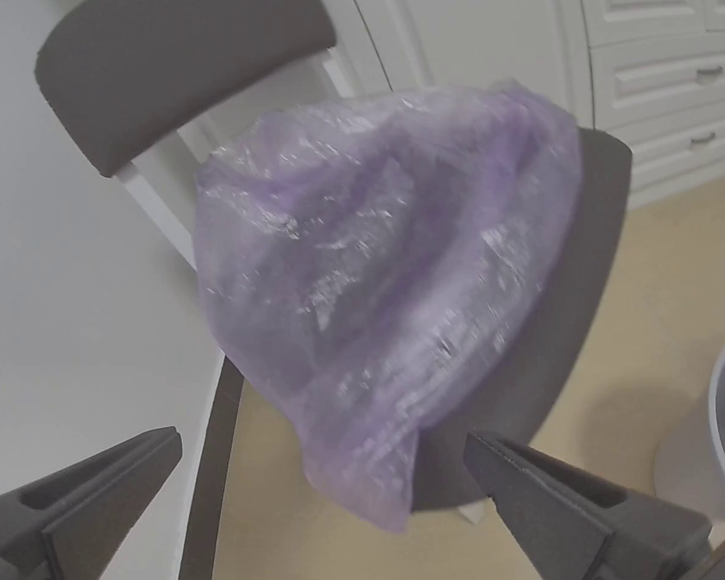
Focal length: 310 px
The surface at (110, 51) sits 210 millimeters from the camera.
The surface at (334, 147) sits 272 millimeters from the camera.
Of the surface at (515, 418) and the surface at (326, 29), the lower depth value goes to the surface at (515, 418).
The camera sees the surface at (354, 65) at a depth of 458 millimeters.
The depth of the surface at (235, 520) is 549 millimeters.
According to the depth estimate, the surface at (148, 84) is 248 millimeters from the camera.
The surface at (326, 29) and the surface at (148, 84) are 271 millimeters apart.
